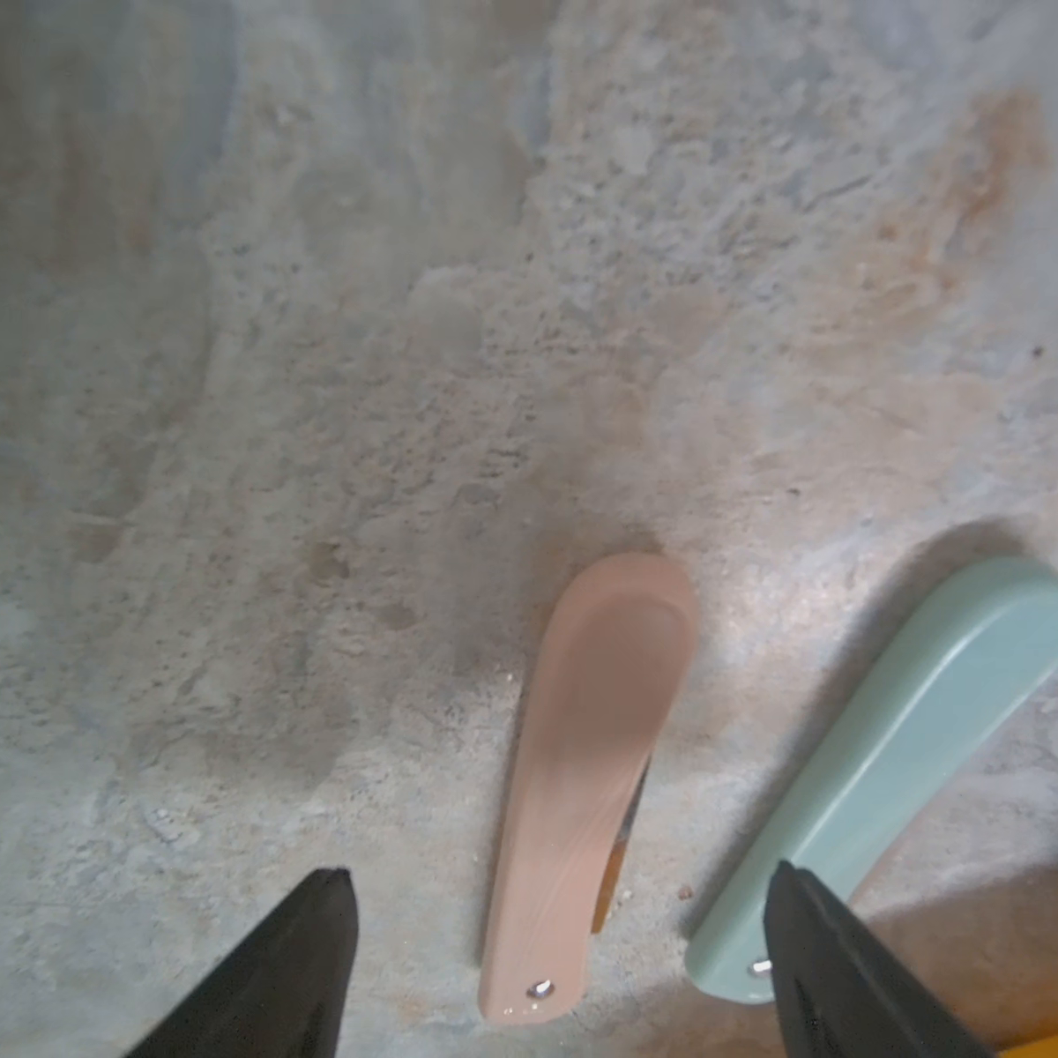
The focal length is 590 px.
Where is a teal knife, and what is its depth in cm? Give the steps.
Pixel: (892, 760)
Opposite edges: (692, 979), (1048, 567)
Apparent span = √((1048 − 692)² + (979 − 567)²) = 544 px
Physical span ≈ 9.9 cm
Depth = focal length × physical span / apparent span = 590 × 9.9 / 544 = 10.7 cm
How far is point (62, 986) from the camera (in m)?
0.124
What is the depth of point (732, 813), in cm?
11.1
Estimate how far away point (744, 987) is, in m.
0.123
